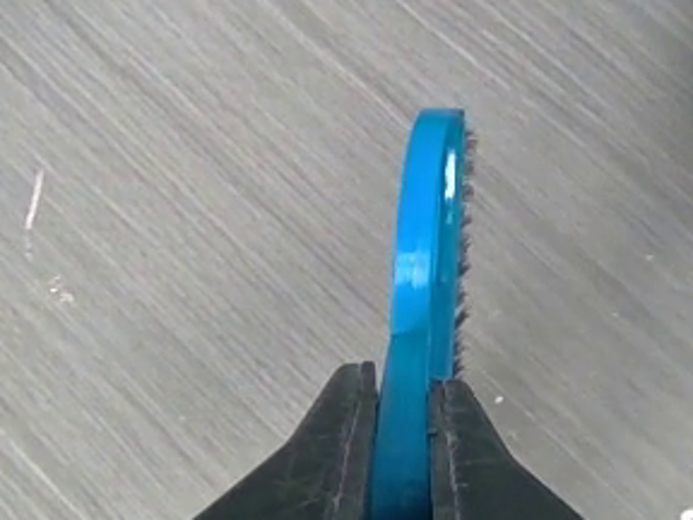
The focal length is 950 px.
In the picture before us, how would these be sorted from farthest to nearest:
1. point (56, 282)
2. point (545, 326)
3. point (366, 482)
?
point (56, 282)
point (545, 326)
point (366, 482)

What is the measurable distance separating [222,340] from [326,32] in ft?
0.422

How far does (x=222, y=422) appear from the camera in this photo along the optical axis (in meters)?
0.361

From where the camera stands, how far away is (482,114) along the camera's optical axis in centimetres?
36.6

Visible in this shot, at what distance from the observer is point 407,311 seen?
0.151m

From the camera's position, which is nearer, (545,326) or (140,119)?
(545,326)

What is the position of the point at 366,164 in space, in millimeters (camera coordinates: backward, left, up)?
(-369, -9, 37)

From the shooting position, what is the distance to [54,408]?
37.2 centimetres

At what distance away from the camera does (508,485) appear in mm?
95

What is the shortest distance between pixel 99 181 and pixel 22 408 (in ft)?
0.306

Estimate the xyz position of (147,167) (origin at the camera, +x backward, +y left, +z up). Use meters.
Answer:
(-0.382, 0.078, 0.037)

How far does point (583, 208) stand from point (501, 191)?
32mm

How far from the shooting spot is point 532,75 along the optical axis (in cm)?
36.6

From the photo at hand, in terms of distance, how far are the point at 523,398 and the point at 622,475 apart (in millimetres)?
46

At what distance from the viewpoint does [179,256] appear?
1.228ft

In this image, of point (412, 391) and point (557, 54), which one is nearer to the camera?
point (412, 391)

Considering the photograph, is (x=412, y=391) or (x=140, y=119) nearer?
(x=412, y=391)

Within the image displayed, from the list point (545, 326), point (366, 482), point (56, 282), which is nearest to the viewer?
point (366, 482)

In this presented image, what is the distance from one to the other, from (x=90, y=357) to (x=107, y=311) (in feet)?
0.062

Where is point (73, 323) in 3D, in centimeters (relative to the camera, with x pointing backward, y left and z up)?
(-37.6, 10.6, -2.5)

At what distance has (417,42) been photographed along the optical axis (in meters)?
0.374

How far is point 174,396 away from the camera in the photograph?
36.6cm

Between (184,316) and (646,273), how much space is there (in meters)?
0.177
